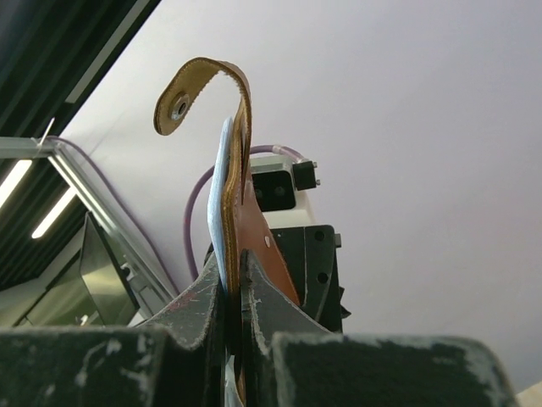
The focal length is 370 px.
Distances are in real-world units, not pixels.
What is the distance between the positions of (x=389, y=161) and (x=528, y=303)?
313mm

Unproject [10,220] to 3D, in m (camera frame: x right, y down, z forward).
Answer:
(-2.372, 0.150, 3.155)

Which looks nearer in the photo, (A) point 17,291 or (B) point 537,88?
(B) point 537,88

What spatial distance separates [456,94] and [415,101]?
61mm

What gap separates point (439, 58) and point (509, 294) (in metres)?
0.40

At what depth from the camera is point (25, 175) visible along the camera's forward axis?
2.83 meters

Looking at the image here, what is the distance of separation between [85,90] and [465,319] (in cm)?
267.2

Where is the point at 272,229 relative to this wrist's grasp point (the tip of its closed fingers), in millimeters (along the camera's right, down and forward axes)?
(15, -1, 140)

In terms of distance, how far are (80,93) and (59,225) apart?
2.08 m

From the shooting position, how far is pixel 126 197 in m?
0.79

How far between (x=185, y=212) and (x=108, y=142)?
0.783 ft

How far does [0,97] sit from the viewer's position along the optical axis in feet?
6.60

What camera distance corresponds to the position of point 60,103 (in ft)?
7.95

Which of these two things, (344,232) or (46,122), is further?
(46,122)

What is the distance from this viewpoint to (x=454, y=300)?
63.7 cm

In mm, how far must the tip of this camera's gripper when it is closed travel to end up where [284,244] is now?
135

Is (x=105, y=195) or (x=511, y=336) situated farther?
(x=105, y=195)

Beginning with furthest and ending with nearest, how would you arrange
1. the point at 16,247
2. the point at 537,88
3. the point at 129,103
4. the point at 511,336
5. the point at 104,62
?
the point at 16,247
the point at 104,62
the point at 129,103
the point at 511,336
the point at 537,88

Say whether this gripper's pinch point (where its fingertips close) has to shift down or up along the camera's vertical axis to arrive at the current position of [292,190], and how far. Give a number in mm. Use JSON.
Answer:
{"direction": "up", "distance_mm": 32}

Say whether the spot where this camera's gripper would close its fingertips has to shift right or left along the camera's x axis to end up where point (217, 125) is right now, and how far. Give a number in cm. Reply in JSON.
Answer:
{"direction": "left", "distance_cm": 9.2}

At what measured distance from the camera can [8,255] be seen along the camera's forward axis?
11.771 feet

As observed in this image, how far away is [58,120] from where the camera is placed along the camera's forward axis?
2.52 meters

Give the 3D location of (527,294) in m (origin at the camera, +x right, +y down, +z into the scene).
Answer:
(0.408, 0.145, 0.606)

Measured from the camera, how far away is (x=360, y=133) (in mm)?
643

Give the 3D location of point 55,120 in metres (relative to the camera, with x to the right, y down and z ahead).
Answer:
(-1.532, -0.587, 2.492)

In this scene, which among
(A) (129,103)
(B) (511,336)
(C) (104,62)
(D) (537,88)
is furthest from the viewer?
(C) (104,62)

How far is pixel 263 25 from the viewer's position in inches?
26.06
